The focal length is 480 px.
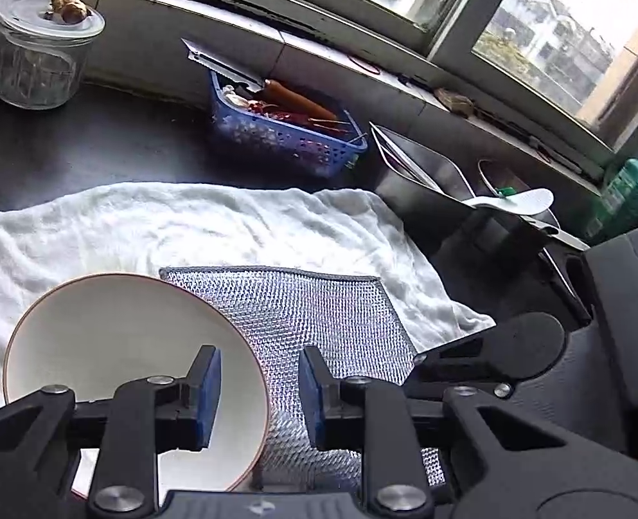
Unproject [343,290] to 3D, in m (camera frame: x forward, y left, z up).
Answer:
(0.387, -0.020, -0.025)

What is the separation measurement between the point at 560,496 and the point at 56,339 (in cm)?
19.5

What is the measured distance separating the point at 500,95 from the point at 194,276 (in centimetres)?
56.9

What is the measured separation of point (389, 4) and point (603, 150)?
539mm

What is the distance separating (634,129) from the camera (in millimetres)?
794

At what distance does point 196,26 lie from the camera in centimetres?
43.5

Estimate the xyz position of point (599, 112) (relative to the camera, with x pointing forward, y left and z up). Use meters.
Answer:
(0.847, -0.593, 0.294)

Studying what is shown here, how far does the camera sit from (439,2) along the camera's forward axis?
58.5cm

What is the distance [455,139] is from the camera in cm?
62.6

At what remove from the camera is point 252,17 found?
0.485 metres

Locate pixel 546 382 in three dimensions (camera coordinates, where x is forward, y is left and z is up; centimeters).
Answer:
(20.0, -10.6, -5.7)

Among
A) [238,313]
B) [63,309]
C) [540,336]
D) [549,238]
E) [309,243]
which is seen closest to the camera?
[63,309]

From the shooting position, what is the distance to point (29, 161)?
1.029 feet

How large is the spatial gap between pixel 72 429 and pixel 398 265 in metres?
0.396

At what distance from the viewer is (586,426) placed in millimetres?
171

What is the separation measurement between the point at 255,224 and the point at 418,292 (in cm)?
16.3

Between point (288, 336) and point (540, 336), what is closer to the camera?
point (540, 336)

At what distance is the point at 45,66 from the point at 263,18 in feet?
0.843

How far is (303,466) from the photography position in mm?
246

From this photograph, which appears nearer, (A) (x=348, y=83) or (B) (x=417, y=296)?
(B) (x=417, y=296)

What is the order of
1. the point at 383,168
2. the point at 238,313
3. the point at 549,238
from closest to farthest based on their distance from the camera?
the point at 238,313 < the point at 383,168 < the point at 549,238

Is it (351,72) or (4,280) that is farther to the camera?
(351,72)

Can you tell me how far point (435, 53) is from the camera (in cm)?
59.6
